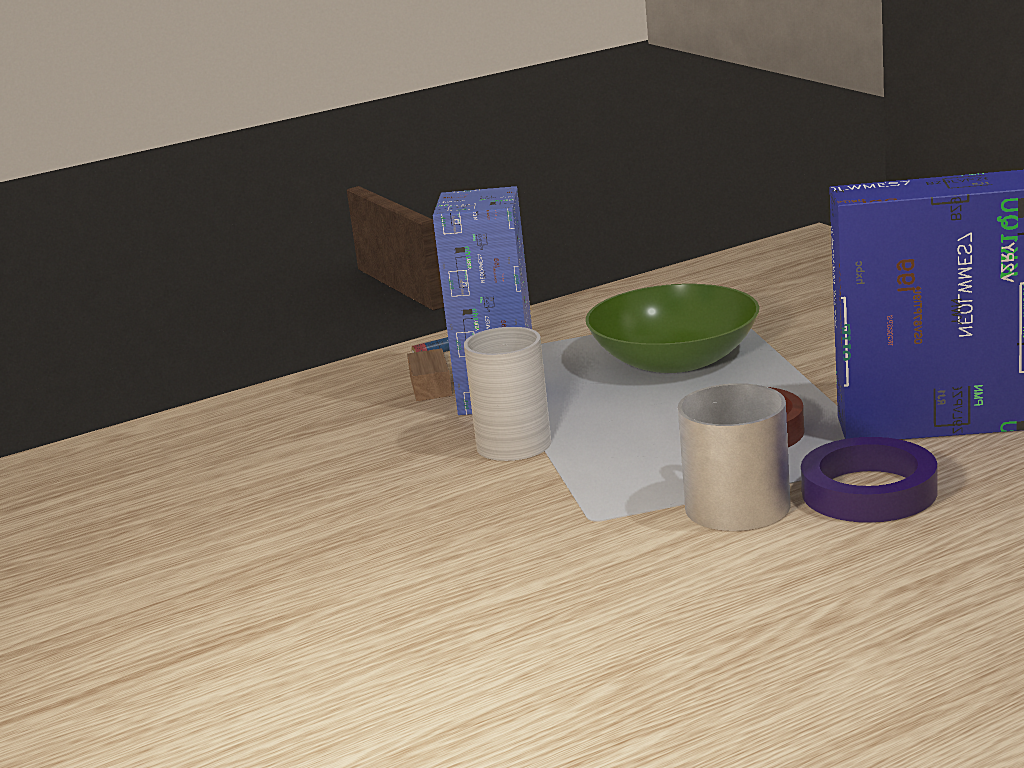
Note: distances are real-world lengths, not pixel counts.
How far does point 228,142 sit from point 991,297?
187.96 inches

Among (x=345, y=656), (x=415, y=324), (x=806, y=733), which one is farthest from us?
(x=415, y=324)

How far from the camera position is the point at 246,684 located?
1.19 metres

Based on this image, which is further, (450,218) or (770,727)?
(450,218)

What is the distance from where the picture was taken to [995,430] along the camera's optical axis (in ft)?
4.71

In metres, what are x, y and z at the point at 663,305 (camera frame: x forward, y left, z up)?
(1.724, -0.152, 0.079)

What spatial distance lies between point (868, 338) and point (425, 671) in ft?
1.58

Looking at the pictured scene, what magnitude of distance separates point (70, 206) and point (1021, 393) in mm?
4327

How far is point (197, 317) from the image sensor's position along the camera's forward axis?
4197mm

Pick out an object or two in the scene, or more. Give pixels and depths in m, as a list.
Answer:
- box (479, 270): 1.536 m
- block (429, 374): 1.630 m

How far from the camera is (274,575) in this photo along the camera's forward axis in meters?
1.34

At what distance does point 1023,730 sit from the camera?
1.05m

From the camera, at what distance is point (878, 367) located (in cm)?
142.0

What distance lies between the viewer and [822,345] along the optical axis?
166.2 centimetres

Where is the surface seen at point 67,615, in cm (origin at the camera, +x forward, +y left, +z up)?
(131.1, 34.0, -17.7)

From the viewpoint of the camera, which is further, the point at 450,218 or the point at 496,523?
the point at 450,218

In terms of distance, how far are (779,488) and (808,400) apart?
0.768 feet

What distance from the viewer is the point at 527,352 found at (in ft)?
4.78
